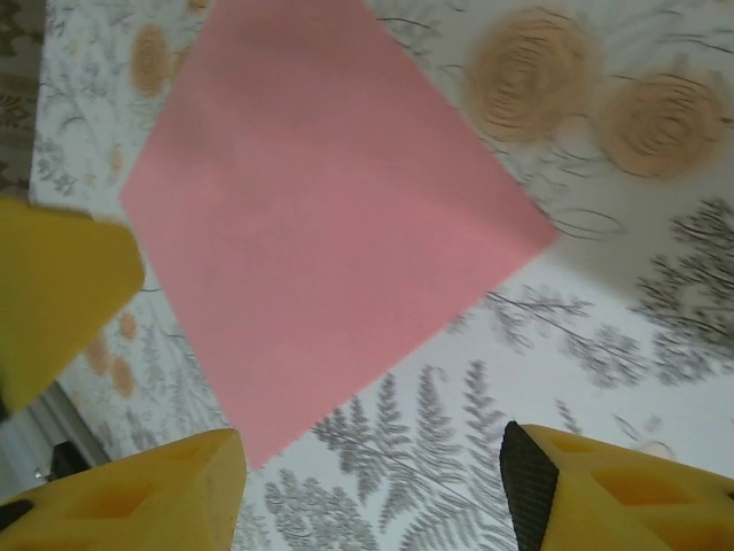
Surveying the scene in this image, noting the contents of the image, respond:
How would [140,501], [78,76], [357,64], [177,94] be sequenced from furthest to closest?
[78,76]
[177,94]
[357,64]
[140,501]

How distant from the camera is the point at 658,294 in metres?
0.122

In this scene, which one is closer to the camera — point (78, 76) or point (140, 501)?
point (140, 501)

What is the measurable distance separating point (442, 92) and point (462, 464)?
0.131 metres

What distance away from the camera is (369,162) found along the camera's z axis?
0.172 meters

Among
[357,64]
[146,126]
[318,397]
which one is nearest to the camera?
[357,64]

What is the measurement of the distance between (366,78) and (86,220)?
4.64 inches

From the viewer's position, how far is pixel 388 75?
0.164 meters

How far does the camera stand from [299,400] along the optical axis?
0.676 ft

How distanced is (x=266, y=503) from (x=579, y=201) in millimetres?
204

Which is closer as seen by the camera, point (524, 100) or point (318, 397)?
point (524, 100)

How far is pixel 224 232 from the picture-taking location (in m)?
0.226

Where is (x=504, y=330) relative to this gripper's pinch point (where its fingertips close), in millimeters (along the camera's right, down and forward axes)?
(43, -18, 54)

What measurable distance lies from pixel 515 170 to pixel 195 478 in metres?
0.121

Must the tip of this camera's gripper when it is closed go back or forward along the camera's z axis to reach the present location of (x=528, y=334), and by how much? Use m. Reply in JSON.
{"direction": "forward", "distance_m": 0.050}

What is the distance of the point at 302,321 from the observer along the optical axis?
200 mm

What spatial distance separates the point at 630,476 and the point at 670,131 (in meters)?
0.092

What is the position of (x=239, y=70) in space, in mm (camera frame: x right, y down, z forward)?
(-62, -96, 209)

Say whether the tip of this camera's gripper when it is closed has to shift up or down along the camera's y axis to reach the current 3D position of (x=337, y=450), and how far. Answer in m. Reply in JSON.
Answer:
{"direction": "down", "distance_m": 0.041}

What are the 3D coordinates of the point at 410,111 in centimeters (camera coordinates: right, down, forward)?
(1.4, -5.8, 16.0)

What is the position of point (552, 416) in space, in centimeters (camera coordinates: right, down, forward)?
(5.8, 4.5, 14.1)

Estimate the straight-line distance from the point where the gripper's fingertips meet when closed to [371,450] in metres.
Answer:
0.099

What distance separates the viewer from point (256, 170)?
209 mm

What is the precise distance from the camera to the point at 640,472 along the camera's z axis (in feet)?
0.231

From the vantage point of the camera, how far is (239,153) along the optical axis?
214 mm

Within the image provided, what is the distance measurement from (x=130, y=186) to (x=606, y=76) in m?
0.263
